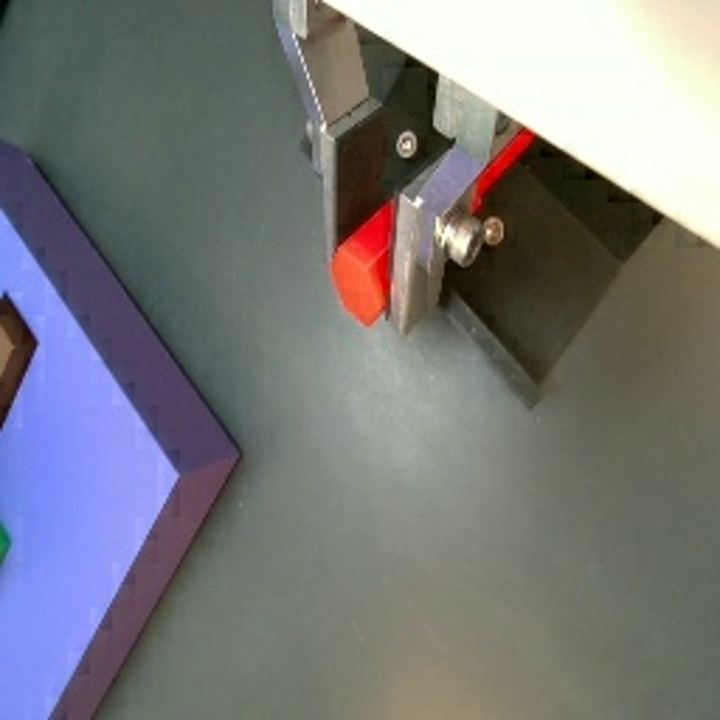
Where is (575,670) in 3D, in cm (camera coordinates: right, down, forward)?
(9.9, 10.2, 19.3)

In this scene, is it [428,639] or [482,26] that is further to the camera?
[428,639]

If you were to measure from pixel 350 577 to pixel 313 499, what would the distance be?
0.117 ft

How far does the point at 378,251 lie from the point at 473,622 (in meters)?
0.14

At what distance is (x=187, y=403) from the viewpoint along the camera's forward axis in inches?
9.42

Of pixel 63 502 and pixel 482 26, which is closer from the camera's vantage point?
pixel 482 26

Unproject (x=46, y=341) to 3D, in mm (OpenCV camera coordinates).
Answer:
(-157, -8, 224)

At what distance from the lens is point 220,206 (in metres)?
0.25

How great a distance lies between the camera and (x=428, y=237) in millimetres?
118

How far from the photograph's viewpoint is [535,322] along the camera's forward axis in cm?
19.2

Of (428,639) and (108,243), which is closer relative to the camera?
(428,639)

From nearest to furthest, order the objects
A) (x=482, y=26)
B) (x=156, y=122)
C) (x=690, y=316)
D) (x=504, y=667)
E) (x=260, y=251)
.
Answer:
(x=482, y=26), (x=690, y=316), (x=504, y=667), (x=260, y=251), (x=156, y=122)

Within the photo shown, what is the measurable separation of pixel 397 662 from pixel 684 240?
0.632 feet

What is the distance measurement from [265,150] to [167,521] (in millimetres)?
155

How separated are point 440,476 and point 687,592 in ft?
0.34

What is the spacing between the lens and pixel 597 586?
0.623 ft

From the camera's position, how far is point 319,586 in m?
0.23

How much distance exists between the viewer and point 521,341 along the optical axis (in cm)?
19.4

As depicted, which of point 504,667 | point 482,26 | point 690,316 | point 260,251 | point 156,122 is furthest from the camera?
point 156,122

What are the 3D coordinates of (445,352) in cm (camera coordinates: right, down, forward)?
(4.5, -0.4, 21.1)

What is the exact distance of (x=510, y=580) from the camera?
0.20 metres

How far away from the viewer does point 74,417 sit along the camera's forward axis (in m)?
0.22

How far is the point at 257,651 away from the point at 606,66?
255 millimetres
